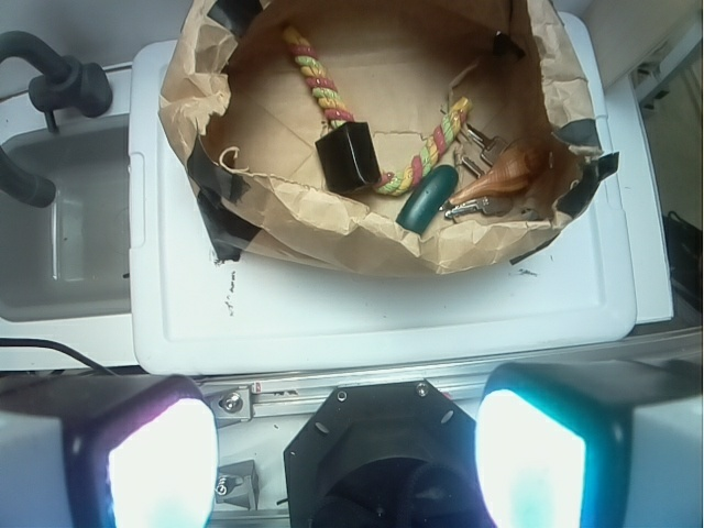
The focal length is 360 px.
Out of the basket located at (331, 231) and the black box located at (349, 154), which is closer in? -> The basket.
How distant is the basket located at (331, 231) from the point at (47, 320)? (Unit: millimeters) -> 276 mm.
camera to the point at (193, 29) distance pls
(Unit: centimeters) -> 20.3 cm.
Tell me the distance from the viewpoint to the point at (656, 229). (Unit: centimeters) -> 30.0 cm.
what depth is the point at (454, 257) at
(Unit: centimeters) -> 20.1 cm.
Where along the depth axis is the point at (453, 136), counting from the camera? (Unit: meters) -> 0.290 m.
